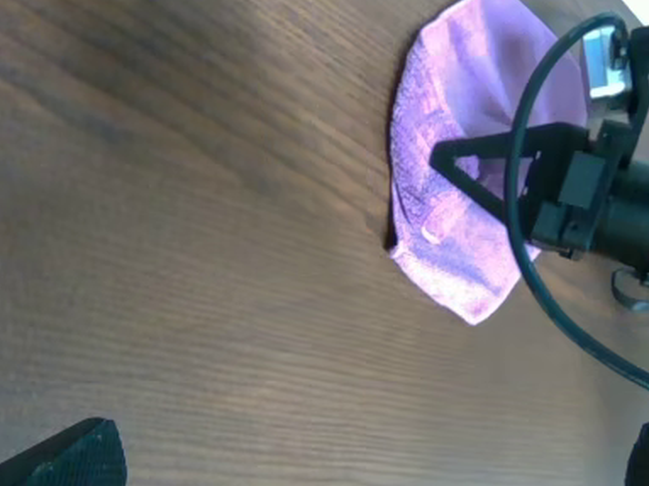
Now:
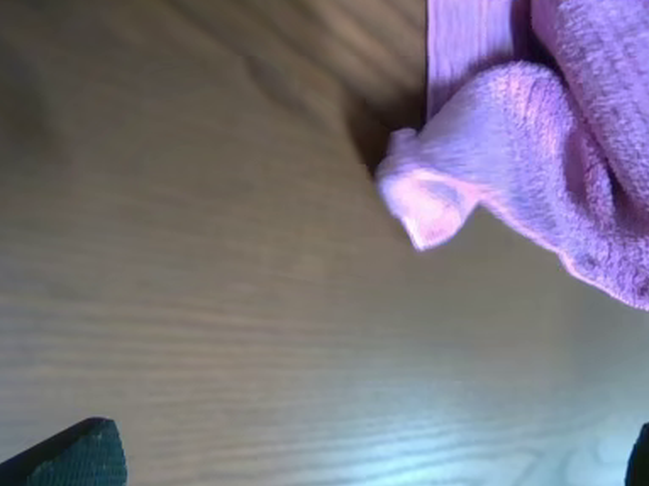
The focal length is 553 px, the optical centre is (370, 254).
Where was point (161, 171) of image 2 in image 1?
[323, 277]
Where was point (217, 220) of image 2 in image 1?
[352, 306]
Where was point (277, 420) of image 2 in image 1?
[390, 447]
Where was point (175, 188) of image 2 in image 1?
[330, 286]
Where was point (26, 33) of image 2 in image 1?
[264, 207]
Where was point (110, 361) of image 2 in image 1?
[297, 390]
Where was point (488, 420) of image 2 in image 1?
[552, 479]
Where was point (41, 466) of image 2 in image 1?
on the gripper
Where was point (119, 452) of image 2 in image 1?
on the gripper
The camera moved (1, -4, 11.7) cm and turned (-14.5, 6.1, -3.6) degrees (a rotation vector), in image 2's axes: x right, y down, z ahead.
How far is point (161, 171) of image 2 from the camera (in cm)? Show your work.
Match in image 1: (323, 277)
Lens distortion: small
Without the rotation = (323, 277) rotated by (14.5, -6.1, 3.6) degrees = (264, 129)
Disparity in x = 264 - 161 = 103 px
Pixels from centre = 264 - 370 = -106 px
Depth = (focal length × move right - pixels from centre × move ahead) / disparity = (553 × 1 - (-106) × 11.7) / 103 = (553 - (-1240.2)) / 103 = 1793.2 / 103 = 17.4 cm
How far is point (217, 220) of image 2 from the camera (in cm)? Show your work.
Match in image 1: (352, 306)
Lens distortion: small
Without the rotation = (352, 306) rotated by (14.5, -6.1, 3.6) degrees = (293, 162)
Disparity in x = 293 - 217 = 76 px
Pixels from centre = 293 - 370 = -77 px
Depth = (focal length × move right - pixels from centre × move ahead) / disparity = (553 × 1 - (-77) × 11.7) / 76 = (553 - (-900.9)) / 76 = 1453.9 / 76 = 19.1 cm
